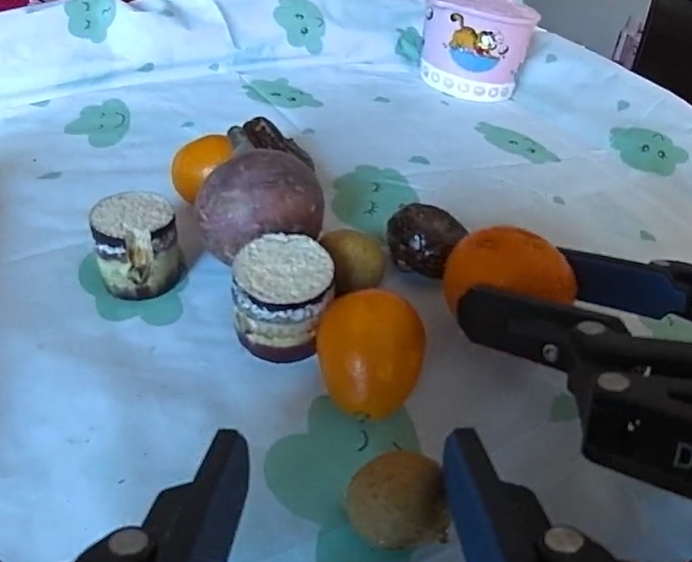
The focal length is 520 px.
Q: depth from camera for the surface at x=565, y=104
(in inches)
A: 15.9 in
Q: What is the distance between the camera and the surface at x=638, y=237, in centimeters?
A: 27.4 cm
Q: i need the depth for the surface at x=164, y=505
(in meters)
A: 0.084 m
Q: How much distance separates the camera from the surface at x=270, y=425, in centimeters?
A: 14.9 cm
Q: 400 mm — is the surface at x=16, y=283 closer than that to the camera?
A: yes
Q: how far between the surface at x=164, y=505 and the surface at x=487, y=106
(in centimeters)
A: 39.8 cm
